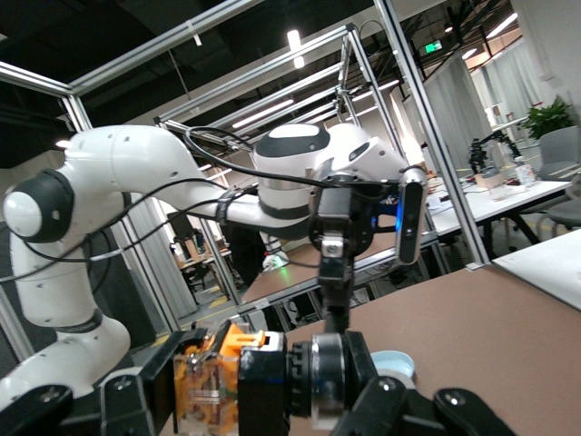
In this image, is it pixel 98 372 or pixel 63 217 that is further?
pixel 98 372

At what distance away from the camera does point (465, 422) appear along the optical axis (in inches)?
3.67

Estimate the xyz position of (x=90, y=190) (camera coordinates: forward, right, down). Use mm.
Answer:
(537, -312, -45)

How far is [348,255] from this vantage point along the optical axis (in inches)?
15.20

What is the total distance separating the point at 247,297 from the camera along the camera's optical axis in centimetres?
214.3

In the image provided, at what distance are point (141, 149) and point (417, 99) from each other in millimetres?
1030

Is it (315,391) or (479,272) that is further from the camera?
(479,272)

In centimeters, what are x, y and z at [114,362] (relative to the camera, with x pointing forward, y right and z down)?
(70.6, -36.0, 29.1)

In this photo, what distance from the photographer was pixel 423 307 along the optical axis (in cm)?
109.6

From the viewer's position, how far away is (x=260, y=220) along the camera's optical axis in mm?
515

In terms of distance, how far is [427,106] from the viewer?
1.229m

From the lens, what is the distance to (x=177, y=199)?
0.527 m

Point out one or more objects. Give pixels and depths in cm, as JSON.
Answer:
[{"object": "ribbed metal collar", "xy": [325, 381], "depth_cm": 12.9}, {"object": "black barrel", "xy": [263, 386], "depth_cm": 12.5}]

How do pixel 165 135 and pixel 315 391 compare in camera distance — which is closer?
pixel 315 391

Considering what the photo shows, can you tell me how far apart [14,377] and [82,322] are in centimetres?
12.8

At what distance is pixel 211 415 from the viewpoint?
0.423 ft

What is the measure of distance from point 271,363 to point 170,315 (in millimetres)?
1424

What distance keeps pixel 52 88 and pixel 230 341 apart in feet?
5.128
